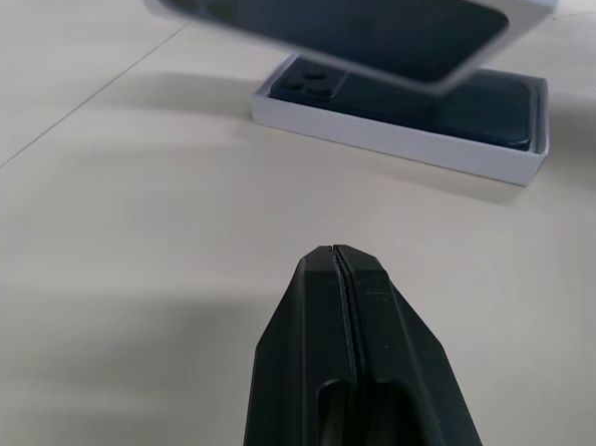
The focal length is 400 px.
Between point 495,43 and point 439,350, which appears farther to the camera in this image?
point 495,43

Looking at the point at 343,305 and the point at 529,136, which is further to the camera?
the point at 529,136

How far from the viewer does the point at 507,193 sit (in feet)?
0.64

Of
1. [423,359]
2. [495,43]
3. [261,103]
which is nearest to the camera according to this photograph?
[423,359]

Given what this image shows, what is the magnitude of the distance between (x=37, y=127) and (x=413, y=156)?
226mm

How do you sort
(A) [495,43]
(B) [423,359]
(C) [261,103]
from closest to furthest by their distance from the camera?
(B) [423,359]
(A) [495,43]
(C) [261,103]

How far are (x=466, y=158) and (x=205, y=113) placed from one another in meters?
0.15

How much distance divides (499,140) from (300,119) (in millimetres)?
107

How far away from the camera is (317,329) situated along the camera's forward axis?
6.4 cm

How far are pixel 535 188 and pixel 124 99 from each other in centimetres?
25.1

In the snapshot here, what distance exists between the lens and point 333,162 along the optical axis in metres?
0.21

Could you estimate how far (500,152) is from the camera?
20.3 cm

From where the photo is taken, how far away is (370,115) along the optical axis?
0.22 meters

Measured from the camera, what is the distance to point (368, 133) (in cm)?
21.8

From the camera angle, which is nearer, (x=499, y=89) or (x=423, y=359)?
(x=423, y=359)

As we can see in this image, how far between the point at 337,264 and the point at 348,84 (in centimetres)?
18.1

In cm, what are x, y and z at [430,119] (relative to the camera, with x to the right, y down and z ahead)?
(7.2, -5.6, 21.5)

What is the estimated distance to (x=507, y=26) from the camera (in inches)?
5.90

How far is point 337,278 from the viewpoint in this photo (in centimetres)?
7.5

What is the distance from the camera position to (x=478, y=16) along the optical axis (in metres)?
0.15

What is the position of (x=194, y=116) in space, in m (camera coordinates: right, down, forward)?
(-0.064, -0.066, 0.244)

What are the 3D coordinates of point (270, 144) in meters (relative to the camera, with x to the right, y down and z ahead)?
(-0.016, -0.044, 0.224)

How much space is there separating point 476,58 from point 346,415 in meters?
0.18
